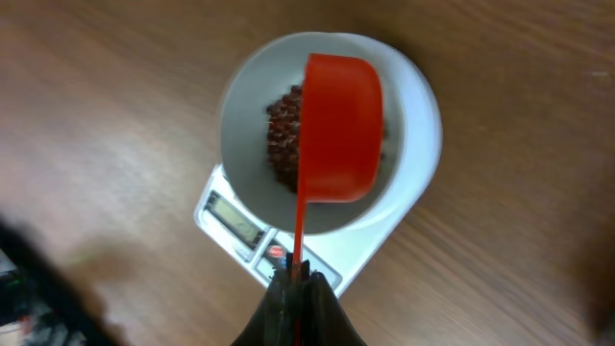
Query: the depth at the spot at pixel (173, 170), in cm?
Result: ~33.5 cm
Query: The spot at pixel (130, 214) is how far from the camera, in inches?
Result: ~14.3 in
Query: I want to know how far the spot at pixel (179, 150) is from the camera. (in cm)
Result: ~33.0 cm
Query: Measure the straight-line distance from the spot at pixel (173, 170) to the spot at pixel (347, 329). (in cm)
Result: ~31.4 cm
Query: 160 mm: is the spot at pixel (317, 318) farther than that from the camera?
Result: Nope
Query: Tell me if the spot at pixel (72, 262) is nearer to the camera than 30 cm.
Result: Nope
